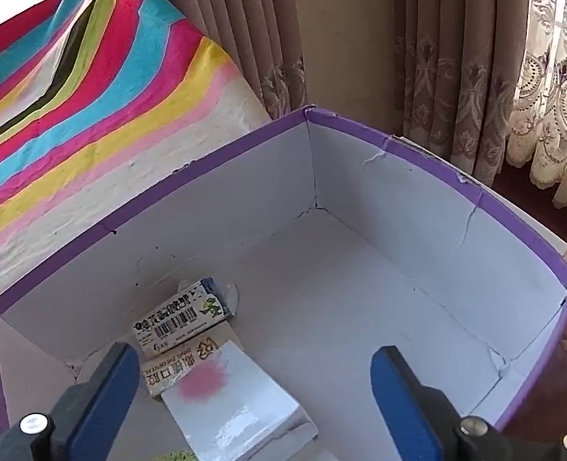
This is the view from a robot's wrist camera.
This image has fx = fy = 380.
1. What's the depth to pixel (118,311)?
11 inches
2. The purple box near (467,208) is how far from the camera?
9 inches
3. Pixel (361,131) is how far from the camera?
11 inches
